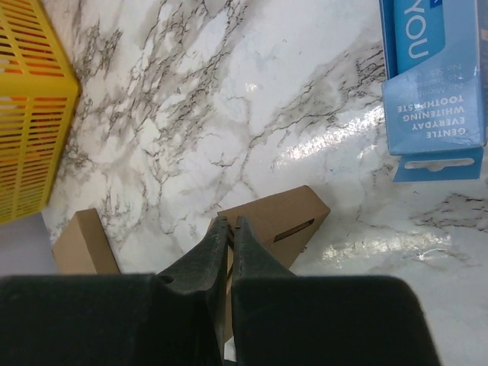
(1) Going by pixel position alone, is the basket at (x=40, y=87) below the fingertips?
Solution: Nope
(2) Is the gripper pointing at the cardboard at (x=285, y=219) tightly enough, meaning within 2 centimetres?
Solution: Nope
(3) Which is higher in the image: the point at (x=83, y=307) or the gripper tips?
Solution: The gripper tips
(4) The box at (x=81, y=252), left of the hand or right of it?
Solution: Left
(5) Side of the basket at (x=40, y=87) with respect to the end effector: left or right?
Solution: Left
